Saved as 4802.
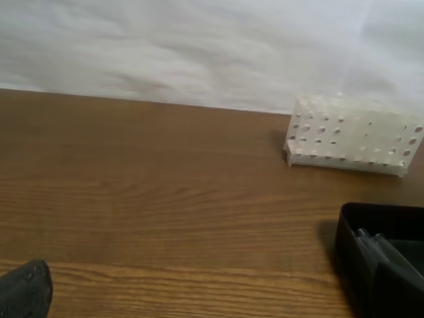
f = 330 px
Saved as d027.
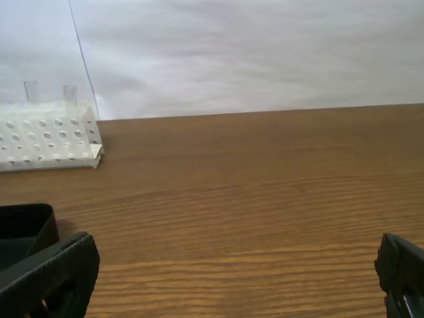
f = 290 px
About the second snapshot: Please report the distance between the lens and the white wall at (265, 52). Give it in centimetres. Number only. 57.0
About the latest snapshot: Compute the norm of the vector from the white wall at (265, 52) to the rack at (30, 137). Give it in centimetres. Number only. 43.2
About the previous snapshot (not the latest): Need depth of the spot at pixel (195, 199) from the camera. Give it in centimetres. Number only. 39.0
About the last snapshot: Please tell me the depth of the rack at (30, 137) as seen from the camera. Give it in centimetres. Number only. 44.6
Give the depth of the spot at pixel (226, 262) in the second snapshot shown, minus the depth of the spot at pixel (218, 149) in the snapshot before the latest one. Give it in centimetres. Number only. -19.6
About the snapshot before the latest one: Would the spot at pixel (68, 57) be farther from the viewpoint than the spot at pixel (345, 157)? Yes.
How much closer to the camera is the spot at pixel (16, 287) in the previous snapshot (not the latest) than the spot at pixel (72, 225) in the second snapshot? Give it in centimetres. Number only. 28.5
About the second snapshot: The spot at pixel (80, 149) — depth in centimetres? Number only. 45.8
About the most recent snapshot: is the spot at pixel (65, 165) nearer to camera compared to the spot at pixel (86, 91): Yes.
